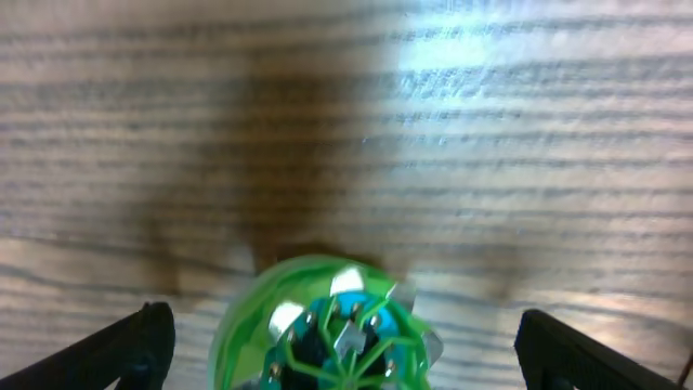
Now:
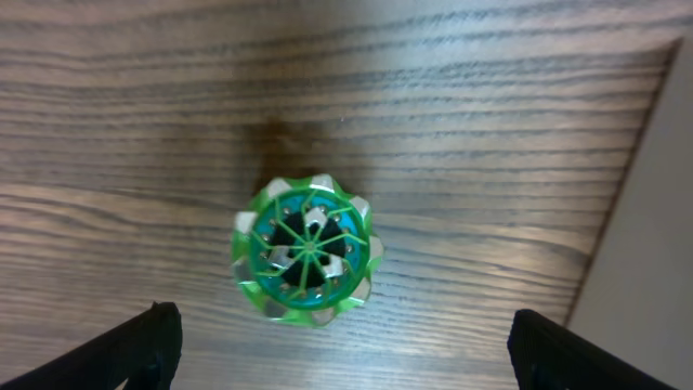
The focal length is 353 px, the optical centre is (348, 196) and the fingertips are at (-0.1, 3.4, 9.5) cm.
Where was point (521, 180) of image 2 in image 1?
[611, 230]
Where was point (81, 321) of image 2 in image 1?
out of view
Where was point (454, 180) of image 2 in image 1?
[519, 230]
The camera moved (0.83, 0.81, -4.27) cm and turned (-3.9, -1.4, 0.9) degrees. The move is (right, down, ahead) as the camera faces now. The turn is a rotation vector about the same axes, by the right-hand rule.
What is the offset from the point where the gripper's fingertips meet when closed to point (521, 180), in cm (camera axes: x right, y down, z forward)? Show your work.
In image 1: (611, 230)
Lens distortion: small
Corrected for the turn = (611, 230) rotated by (3.9, 1.4, -0.9) degrees = (624, 202)
Shift in x = 624 - 521 = 103 px
Pixels from centre = 624 - 348 = 276 px
Depth = (focal length * move right - pixels from centre * move ahead) / shift = (353 * 0.83 - 276 * (-4.27)) / 103 = (292.99 - (-1178.52)) / 103 = 1471.51 / 103 = 14.3 cm
Right of the camera = (x - centre x) * depth / focal length = (521 - 348) * 14.3 / 353 = 7.0 cm
Down from the camera = (y - centre y) * depth / focal length = (180 - 196) * 14.3 / 353 = -0.6 cm
From the fingertips = (right, down, depth) - fingertips = (7.0, -0.6, 14.3) - (-0.1, 3.4, 9.5) = (7.1, -4.0, 4.8) cm
Between the fingers? no
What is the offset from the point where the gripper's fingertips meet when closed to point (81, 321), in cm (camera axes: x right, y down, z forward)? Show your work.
In image 1: out of view, so can't triangulate
Depth ≈ 16.4 cm
Right of the camera ≈ -12.6 cm
Down from the camera ≈ 5.9 cm
From the fingertips = (right, down, depth) - fingertips = (-12.6, 5.9, 16.4) - (-0.1, 3.4, 9.5) = (-12.5, 2.5, 6.9) cm
Between the fingers? no
